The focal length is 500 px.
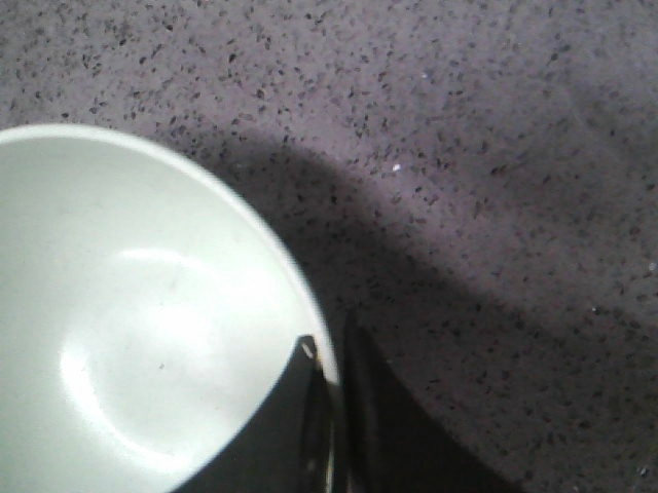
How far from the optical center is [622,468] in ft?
0.466

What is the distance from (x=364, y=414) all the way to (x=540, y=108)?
11.1cm

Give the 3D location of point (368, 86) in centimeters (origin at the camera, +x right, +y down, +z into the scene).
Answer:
(1.1, -4.7, 16.0)

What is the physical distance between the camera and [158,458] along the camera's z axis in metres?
0.156

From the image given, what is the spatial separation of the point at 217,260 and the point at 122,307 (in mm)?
38

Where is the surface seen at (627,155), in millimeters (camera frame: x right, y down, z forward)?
(85, -23, 146)

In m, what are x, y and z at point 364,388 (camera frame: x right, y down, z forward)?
(0.005, 0.026, 0.086)

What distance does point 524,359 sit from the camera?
147 millimetres

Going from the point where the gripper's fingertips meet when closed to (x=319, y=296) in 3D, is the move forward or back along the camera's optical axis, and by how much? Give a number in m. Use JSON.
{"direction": "forward", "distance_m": 0.042}

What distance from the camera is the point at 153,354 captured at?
161 mm

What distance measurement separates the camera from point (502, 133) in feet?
0.499

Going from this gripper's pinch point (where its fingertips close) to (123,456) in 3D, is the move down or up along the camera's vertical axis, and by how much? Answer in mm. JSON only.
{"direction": "down", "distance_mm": 37}

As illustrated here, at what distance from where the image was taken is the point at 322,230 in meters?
0.160

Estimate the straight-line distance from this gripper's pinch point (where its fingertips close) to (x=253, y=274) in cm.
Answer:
4.1

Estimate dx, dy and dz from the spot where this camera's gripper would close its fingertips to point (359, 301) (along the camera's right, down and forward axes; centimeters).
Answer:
(0.8, -1.1, 4.0)

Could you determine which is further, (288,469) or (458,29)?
(458,29)

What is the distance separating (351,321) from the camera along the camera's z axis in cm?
15.7

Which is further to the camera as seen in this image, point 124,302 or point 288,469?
point 124,302

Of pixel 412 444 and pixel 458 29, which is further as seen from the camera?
pixel 458 29

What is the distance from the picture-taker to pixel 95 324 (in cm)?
16.2

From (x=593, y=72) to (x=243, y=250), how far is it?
11.4 cm

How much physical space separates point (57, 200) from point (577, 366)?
153 millimetres

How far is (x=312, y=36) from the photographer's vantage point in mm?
165

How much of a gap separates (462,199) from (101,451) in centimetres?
13.7

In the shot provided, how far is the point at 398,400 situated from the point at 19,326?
12.6 cm
